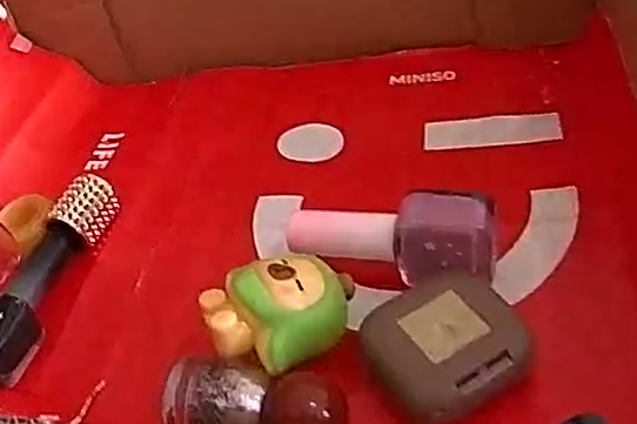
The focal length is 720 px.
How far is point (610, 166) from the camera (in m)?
0.273
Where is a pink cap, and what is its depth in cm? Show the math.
Location: (334, 234)
Endpoints: (287, 232), (395, 237)
Apparent span = sqrt((395 - 287)^2 + (237 - 232)^2) = 108 px
Real span: about 4.1 cm
Distance = focal length * real span / apparent span = 720 * 4.1 / 108 = 27.3 cm
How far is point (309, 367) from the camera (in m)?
0.246
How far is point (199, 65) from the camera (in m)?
0.430
